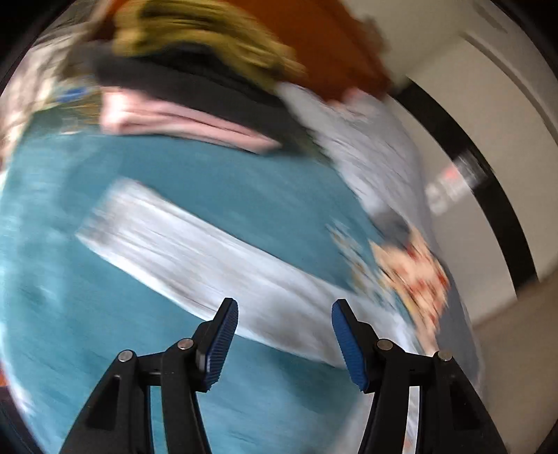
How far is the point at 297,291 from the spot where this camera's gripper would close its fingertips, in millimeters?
119

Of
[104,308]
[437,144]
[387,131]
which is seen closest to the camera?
[104,308]

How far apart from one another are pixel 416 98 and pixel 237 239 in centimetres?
203.7

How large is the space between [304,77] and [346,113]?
0.941 feet

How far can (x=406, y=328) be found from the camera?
0.354 meters

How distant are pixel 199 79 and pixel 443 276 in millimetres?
745

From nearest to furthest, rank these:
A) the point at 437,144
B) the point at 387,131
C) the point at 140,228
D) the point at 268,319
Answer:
the point at 140,228, the point at 268,319, the point at 387,131, the point at 437,144

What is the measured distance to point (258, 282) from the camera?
0.721 feet

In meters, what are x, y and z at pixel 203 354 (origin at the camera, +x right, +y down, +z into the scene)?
(-0.028, 0.038, 0.065)

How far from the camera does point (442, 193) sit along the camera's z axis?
1.345 m

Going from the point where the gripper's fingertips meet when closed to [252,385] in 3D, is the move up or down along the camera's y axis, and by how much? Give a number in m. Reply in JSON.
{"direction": "down", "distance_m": 0.082}

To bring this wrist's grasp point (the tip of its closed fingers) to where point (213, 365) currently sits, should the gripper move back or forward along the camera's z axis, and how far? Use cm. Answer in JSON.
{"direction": "back", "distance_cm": 6.4}

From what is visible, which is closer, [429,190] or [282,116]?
[282,116]

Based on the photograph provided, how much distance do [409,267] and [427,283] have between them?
0.074 metres

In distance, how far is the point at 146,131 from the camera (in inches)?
8.21

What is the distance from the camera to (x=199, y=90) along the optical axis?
204mm

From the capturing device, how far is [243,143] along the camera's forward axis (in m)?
0.325

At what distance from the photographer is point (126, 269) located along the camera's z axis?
13.7 cm

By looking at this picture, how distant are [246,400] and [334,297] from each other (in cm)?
18.8

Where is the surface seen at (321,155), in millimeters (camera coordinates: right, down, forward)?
(125, -291, 641)

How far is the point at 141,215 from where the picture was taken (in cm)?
16.7

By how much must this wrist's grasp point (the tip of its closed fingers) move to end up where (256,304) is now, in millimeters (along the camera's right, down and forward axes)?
(-26, 22, 72)

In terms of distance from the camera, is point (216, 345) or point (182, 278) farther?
point (182, 278)

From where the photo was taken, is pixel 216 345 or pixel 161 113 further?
pixel 161 113

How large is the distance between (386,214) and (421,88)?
67.46 inches

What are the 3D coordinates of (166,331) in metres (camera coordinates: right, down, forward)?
(-0.088, 0.065, 0.135)

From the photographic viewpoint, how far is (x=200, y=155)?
26.7cm
